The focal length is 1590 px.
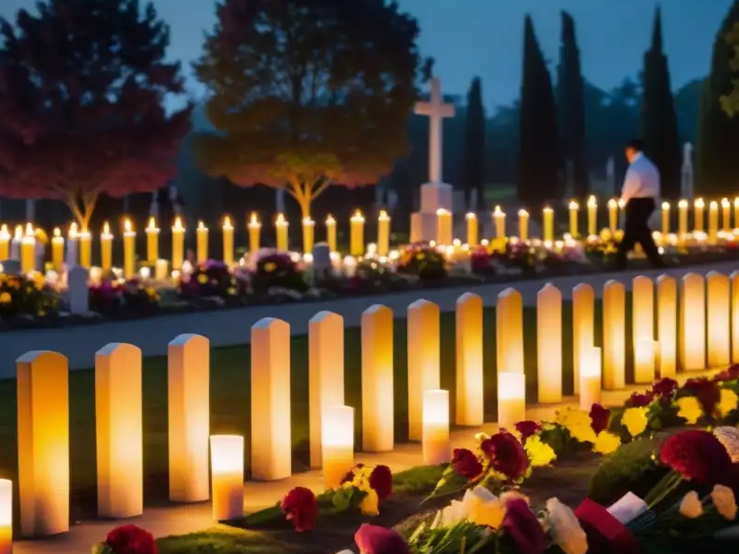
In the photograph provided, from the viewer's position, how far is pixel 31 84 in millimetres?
25636

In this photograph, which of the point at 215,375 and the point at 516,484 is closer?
the point at 516,484

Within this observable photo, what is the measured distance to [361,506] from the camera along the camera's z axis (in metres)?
6.15

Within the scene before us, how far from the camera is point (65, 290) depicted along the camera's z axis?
14.8 m

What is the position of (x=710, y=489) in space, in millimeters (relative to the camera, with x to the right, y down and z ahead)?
(1223, 762, 5697)

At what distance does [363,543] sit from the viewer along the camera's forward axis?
4.58m

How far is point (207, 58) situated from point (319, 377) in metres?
25.2

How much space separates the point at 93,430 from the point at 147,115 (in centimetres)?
1780

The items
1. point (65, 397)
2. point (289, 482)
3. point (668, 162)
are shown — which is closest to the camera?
point (65, 397)

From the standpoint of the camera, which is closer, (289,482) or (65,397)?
(65,397)

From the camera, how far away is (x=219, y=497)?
6.06 metres

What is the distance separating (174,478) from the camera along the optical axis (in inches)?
256

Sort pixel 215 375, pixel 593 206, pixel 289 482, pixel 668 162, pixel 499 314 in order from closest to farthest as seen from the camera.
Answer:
1. pixel 289 482
2. pixel 499 314
3. pixel 215 375
4. pixel 593 206
5. pixel 668 162

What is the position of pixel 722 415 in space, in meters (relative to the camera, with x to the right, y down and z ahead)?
(1.82, 0.71, 8.17)

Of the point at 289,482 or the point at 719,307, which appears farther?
the point at 719,307

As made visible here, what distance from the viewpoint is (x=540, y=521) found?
16.9 ft

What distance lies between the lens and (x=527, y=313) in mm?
14875

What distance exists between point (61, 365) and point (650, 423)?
3.28 meters

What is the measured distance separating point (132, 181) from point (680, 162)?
23.6m

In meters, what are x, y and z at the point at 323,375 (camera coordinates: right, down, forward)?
(-0.21, 0.45, 7.25)

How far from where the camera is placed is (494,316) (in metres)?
14.7

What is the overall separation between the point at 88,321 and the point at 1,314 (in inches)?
29.5

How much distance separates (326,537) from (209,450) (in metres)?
1.69
